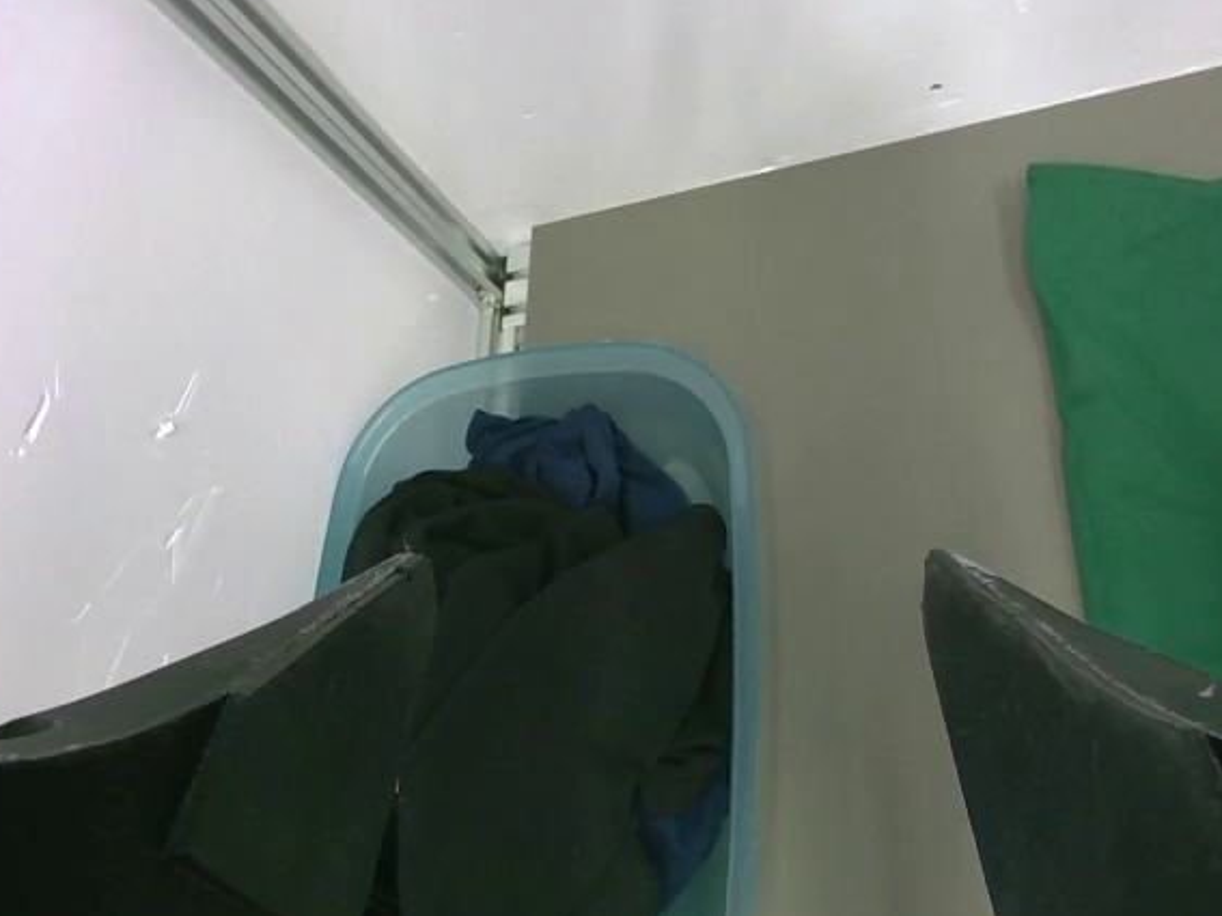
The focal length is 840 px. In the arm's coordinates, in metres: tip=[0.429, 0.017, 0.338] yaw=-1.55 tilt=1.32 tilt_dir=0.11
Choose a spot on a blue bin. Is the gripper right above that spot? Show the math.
Blue bin: at (669, 404)
Going straight down, the gripper lands at: (886, 753)
Gap right in the picture ≈ -0.091 m
Gap up in the picture ≈ 0.181 m
Picture right, in the arm's axes = (cos(yaw), sin(yaw)) = (cos(-1.55), sin(-1.55)) = (0.021, -1.000)
Picture up, in the arm's axes = (-sin(yaw), cos(yaw)) = (1.000, 0.021)
Move = gap right * picture right + gap up * picture up = -0.091 * (0.021, -1.000) + 0.181 * (1.000, 0.021) = (0.179, 0.095) m
Goal = tip + move = (0.429, 0.017) + (0.179, 0.095) = (0.608, 0.112) m
Length of the move = sqrt(0.179^2 + 0.095^2) = 0.203 m
Lined up (within 0.02 m)? 0.203 >= 0.02, so no
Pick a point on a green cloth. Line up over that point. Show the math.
Green cloth: at (1190, 296)
Going straight down, the gripper lands at: (886, 753)
Gap right in the picture ≈ 0.178 m
Gap up in the picture ≈ 0.212 m
Picture right, in the arm's axes = (cos(yaw), sin(yaw)) = (cos(-1.55), sin(-1.55)) = (0.021, -1.000)
Picture up, in the arm's axes = (-sin(yaw), cos(yaw)) = (1.000, 0.021)
Move = gap right * picture right + gap up * picture up = 0.178 * (0.021, -1.000) + 0.212 * (1.000, 0.021) = (0.216, -0.174) m
Goal = tip + move = (0.429, 0.017) + (0.216, -0.174) = (0.645, -0.157) m
Length of the move = sqrt(0.216^2 + (-0.174)^2) = 0.277 m
Lined up already (within 0.02 m)? 0.277 >= 0.02, so no
